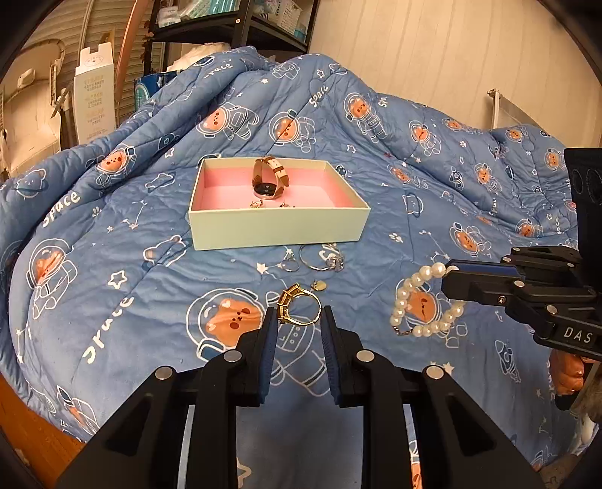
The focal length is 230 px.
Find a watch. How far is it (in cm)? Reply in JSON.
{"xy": [266, 190], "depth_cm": 32.7}
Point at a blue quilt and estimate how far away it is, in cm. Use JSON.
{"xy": [113, 296], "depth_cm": 15.7}
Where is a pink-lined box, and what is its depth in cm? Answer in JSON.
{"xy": [329, 211], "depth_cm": 24.2}
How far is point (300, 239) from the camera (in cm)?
25.9
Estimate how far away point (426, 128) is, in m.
0.493
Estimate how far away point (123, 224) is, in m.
0.223
